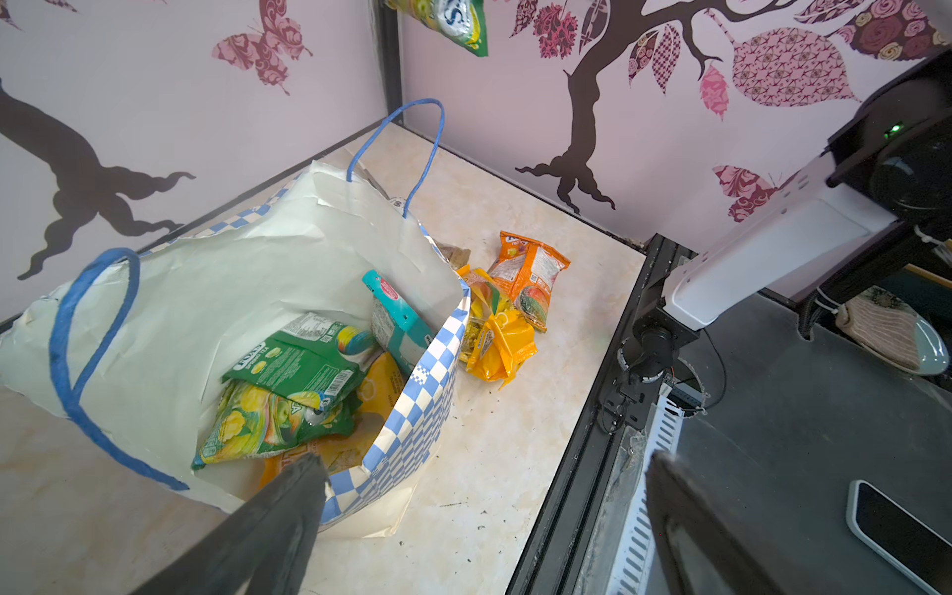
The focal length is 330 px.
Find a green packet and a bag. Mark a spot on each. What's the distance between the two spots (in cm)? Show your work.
Green packet: pixel (309, 362), depth: about 41.9 cm
Bag: pixel (209, 292), depth: about 34.6 cm
Gap in the image plane: about 10.7 cm
Depth gap = 41.9 - 34.6 = 7.3 cm
Total distance = sqrt(gap in the image plane^2 + depth gap^2) = sqrt(10.7^2 + 7.3^2) = 13.0 cm
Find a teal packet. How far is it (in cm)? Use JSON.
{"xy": [401, 331], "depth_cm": 38.2}
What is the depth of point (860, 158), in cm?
24.1
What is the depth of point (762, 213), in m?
0.32
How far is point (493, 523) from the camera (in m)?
0.39
